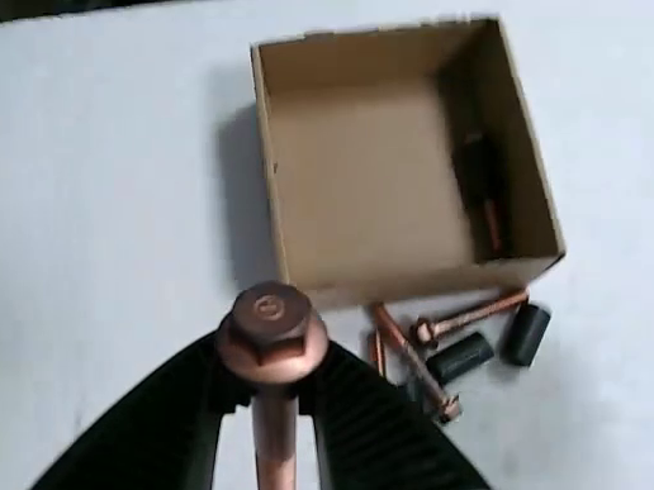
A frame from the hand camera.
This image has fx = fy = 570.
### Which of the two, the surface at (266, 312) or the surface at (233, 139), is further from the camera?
surface at (233, 139)

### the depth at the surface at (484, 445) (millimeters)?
321

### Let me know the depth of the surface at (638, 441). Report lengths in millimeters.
325

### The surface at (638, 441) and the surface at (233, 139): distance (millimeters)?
306

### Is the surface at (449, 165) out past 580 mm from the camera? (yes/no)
no

